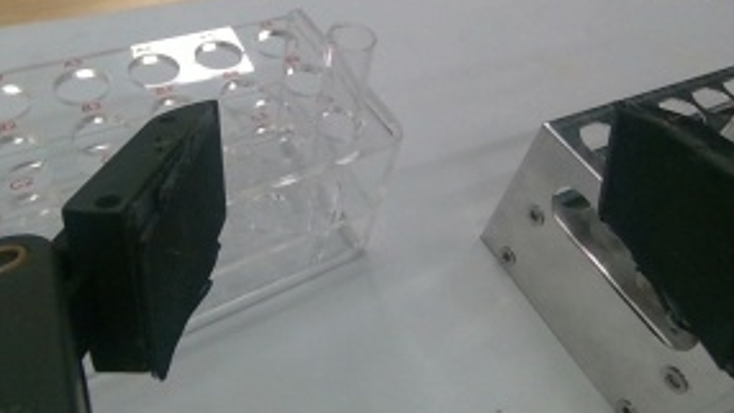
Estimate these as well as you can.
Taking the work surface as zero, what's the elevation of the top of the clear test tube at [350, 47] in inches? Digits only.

4.2

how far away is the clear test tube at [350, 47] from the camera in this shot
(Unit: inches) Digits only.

6.6

